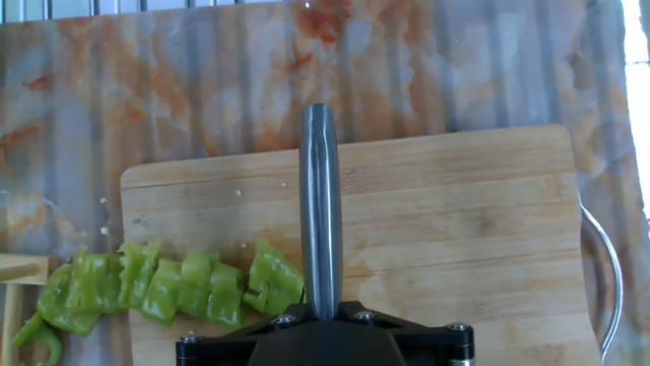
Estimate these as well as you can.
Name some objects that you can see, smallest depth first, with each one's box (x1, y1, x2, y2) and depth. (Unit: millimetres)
chopped green pepper: [206, 263, 245, 329], 320 mm
chopped green pepper: [178, 252, 219, 317], 322 mm
chopped green pepper: [140, 258, 182, 326], 322 mm
chopped green pepper: [245, 240, 304, 315], 322 mm
chopped green pepper: [118, 241, 160, 309], 330 mm
light wooden object: [0, 254, 60, 366], 332 mm
chopped green pepper: [37, 264, 100, 337], 335 mm
chopped green pepper: [66, 247, 124, 313], 336 mm
wooden cutting board: [122, 126, 599, 366], 339 mm
chopped green pepper: [11, 313, 63, 366], 343 mm

